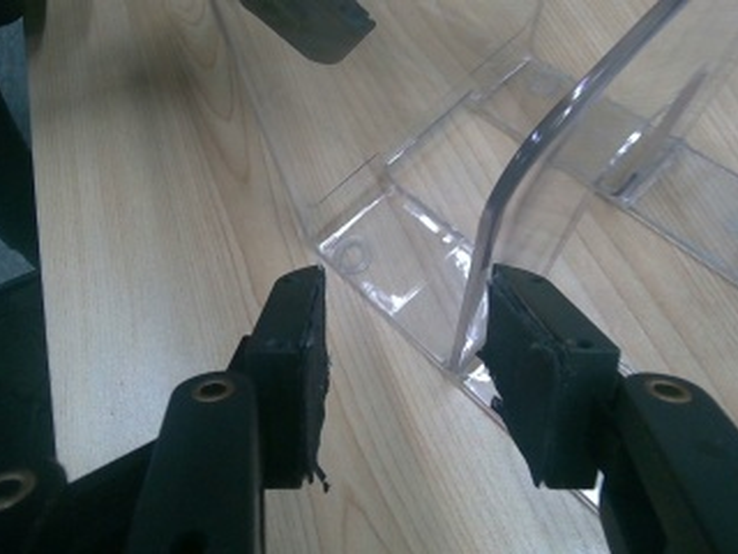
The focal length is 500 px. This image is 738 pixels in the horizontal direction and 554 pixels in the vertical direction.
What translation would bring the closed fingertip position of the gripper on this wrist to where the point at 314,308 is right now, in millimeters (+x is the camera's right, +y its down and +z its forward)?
(-17, -1, -24)

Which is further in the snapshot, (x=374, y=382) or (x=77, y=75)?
(x=77, y=75)

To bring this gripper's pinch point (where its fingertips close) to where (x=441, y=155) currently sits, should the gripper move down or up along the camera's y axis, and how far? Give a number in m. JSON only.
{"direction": "up", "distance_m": 0.061}

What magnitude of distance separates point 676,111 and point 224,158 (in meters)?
0.206

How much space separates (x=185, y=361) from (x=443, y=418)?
10.2cm

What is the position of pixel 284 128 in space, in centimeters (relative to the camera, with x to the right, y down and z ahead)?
(-4.0, -7.2, 24.1)

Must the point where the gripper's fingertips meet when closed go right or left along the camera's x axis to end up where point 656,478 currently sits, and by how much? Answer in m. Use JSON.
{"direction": "right", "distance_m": 0.025}

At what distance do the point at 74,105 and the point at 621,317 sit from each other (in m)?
0.282

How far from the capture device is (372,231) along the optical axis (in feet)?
0.697

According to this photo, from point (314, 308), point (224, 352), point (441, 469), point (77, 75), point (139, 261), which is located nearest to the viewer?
point (314, 308)

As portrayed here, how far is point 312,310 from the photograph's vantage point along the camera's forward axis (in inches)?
3.44

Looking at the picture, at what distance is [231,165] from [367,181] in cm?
6.6

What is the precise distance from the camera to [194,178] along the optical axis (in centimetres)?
23.3

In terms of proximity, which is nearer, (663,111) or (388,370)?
(388,370)

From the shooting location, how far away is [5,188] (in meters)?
0.376

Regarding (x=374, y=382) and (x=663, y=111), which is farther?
(x=663, y=111)

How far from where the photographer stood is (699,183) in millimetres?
207

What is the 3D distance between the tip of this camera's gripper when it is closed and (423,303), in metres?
0.086

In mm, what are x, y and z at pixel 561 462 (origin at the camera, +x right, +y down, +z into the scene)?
(29, 28, 76)

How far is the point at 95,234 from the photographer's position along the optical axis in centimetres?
22.6

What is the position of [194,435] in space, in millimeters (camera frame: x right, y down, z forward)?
(-21, 20, 61)

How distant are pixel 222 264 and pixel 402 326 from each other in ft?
0.267

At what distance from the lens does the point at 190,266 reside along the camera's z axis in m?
0.214

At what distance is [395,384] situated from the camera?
18.5cm

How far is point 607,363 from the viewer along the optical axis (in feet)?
0.237

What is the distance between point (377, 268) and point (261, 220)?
0.057 meters

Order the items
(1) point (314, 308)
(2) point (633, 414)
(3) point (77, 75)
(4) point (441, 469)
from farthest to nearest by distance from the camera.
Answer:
(3) point (77, 75), (4) point (441, 469), (1) point (314, 308), (2) point (633, 414)
